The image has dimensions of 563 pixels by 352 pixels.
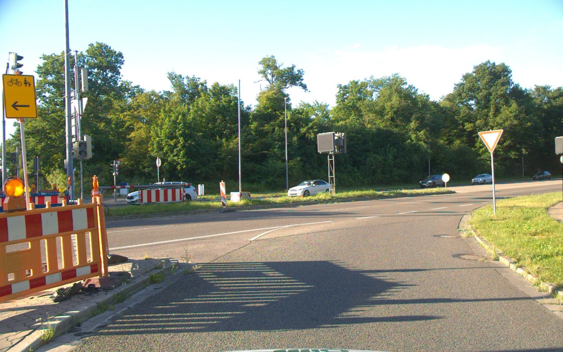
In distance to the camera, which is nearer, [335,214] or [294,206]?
[335,214]

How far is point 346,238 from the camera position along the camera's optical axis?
460 inches

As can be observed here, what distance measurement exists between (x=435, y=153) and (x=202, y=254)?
238ft

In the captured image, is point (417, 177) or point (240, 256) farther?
point (417, 177)

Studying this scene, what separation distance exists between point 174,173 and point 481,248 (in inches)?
1671

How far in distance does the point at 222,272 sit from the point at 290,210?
44.9ft

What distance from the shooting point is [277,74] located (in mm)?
73635

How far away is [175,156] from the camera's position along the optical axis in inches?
1943

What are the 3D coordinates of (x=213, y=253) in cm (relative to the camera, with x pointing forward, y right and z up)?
(938, -144, -152)

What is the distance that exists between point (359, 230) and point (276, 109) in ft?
166

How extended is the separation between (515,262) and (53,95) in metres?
67.1

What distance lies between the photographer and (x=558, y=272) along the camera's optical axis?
6.75 m

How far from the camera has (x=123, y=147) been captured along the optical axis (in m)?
59.2

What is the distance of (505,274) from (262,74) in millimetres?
70142

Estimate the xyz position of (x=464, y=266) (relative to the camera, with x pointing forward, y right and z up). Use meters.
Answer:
(7.99, 3.00, -1.51)

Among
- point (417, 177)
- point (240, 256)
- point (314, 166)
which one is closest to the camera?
point (240, 256)

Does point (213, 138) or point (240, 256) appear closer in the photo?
point (240, 256)

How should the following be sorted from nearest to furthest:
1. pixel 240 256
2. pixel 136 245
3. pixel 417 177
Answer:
pixel 240 256 < pixel 136 245 < pixel 417 177

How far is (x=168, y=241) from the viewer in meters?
11.4

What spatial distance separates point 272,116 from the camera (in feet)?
206

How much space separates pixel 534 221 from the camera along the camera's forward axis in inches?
513

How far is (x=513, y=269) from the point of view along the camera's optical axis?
7.77m

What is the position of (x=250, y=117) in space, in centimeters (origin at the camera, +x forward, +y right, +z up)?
(7607, -573, 850)
